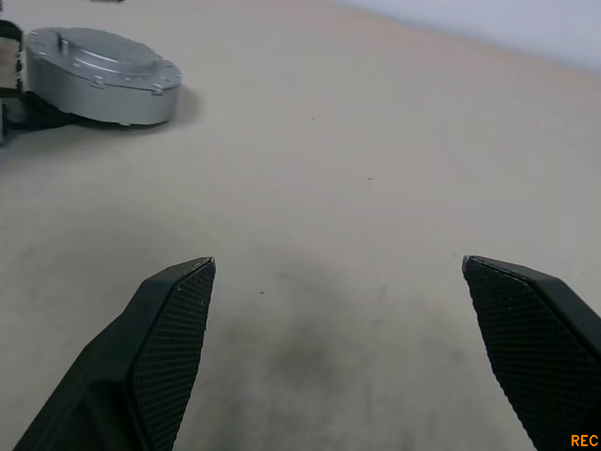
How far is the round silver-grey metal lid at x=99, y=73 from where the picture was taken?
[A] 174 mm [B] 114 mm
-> [A]
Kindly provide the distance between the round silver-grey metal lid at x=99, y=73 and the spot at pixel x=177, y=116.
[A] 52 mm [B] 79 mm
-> [A]
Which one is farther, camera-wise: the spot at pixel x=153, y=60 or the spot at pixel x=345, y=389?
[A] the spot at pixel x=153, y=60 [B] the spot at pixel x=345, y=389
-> [A]
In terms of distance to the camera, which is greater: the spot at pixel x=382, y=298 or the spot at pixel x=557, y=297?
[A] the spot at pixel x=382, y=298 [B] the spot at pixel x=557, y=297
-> [A]
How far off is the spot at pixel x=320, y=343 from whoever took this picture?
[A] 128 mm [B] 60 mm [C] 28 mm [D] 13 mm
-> [A]
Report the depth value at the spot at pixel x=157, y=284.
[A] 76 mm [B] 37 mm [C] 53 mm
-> [A]
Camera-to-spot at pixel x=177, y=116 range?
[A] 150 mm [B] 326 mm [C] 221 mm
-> [C]
